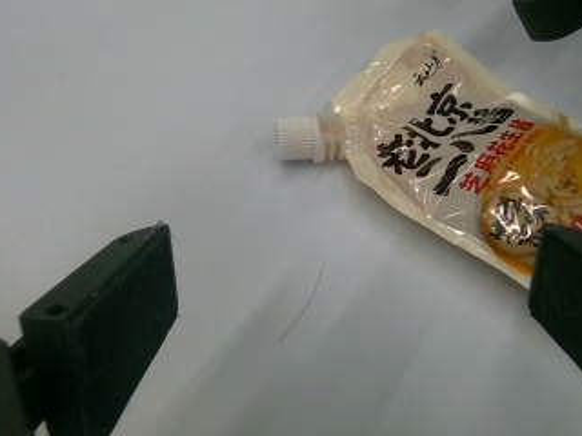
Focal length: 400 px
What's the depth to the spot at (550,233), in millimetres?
81 millimetres
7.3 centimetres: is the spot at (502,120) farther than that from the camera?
Yes
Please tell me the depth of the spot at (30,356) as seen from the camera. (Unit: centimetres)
6.4 centimetres
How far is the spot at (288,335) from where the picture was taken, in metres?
0.131 metres
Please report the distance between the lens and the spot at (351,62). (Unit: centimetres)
20.2 centimetres
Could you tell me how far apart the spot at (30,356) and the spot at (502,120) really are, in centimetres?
16.7 centimetres
